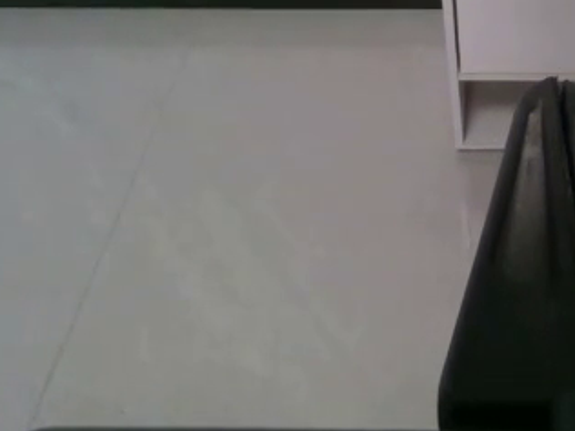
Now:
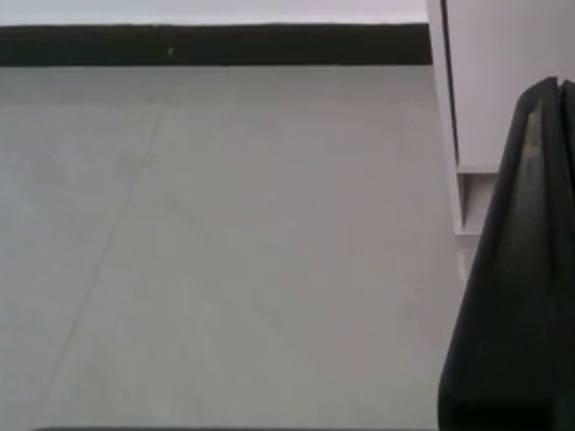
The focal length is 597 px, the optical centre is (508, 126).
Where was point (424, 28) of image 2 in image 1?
out of view
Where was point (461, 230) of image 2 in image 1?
[462, 143]
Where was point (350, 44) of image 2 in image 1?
out of view
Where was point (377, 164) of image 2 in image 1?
[386, 91]
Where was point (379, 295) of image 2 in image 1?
[389, 200]
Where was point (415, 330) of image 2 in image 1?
[422, 228]
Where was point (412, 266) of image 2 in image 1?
[418, 176]
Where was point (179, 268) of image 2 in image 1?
[208, 177]
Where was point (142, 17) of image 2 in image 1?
out of view
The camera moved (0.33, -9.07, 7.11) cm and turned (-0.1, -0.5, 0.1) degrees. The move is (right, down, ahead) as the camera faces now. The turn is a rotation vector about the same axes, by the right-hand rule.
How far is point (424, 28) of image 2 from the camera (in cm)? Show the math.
In image 1: out of view, so can't triangulate
Depth by eye ≈ 74.4 cm
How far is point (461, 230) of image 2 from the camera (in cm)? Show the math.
In image 1: (462, 143)
Lens distortion: small
Without the rotation = (462, 143) rotated by (0.1, 0.5, -0.1) degrees = (467, 142)
Disparity in y = 142 - 230 = -88 px
Pixels from centre = 142 - 126 = 16 px
Depth = (focal length × move down - pixels from centre × move ahead) / disparity = (597 × (-9.07) - 16 × 7.11) / (-88) = (-5414.79 - 113.76) / (-88) = -5528.55 / (-88) = 62.8 cm
